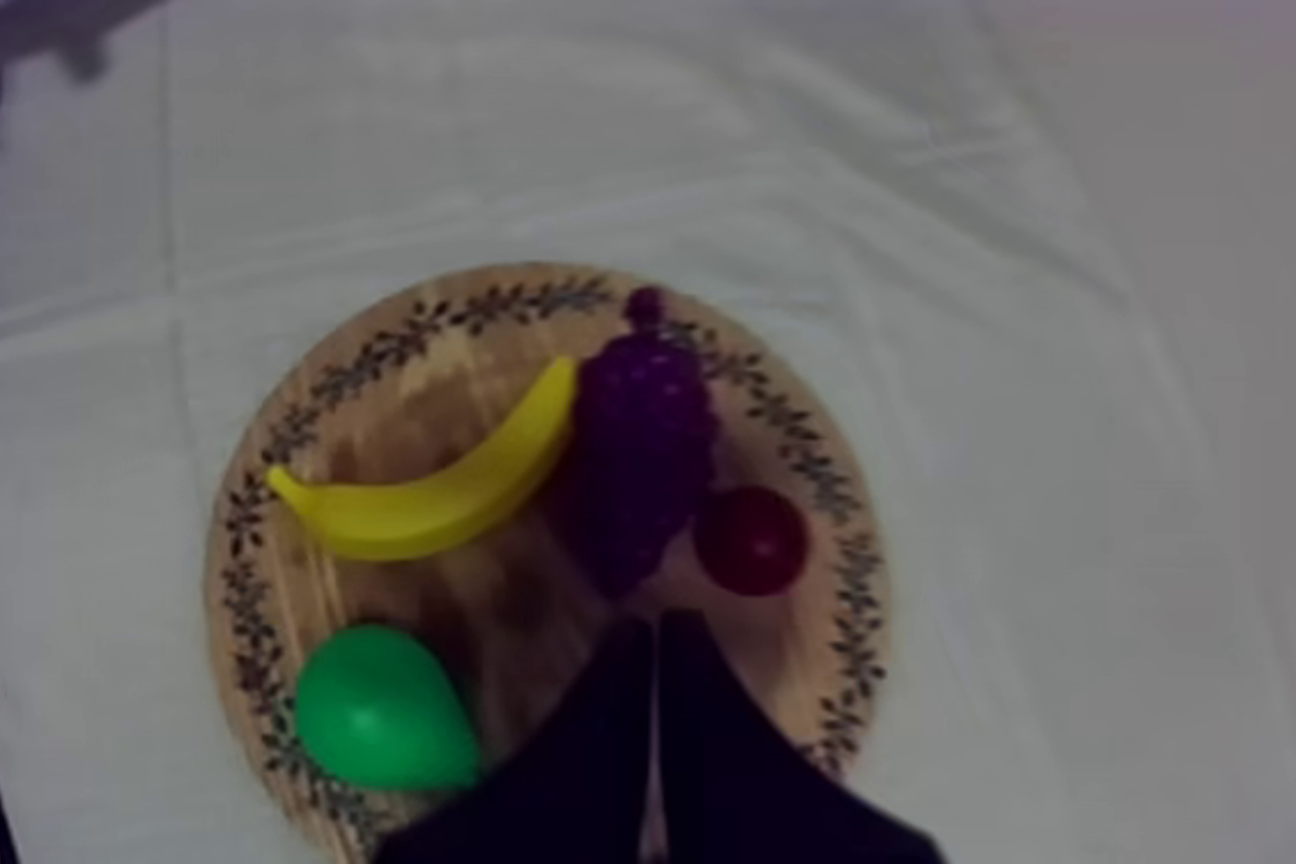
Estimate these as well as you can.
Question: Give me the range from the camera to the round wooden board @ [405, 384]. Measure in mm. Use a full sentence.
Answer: The z-distance from the camera to the round wooden board @ [405, 384] is 392 millimeters.

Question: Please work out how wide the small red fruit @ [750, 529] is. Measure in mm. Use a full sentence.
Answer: Edge to edge, the small red fruit @ [750, 529] spans 49 millimeters.

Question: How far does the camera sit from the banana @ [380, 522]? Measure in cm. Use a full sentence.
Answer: From the viewpoint of this photo, the banana @ [380, 522] is 34.7 centimeters away.

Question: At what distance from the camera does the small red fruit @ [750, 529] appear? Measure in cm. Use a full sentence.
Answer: Measured from the camera, the small red fruit @ [750, 529] is 36.7 centimeters away.

